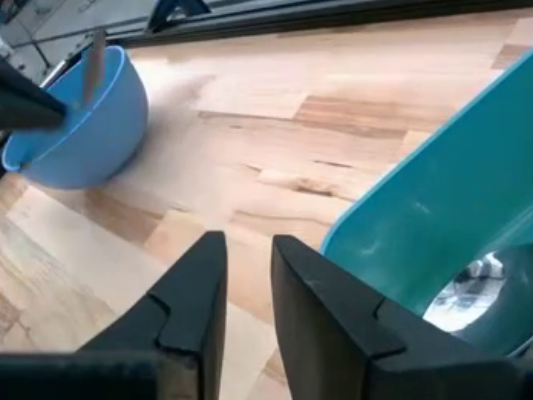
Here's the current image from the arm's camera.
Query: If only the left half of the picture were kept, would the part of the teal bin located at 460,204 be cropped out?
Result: yes
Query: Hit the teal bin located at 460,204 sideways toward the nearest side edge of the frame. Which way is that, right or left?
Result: right
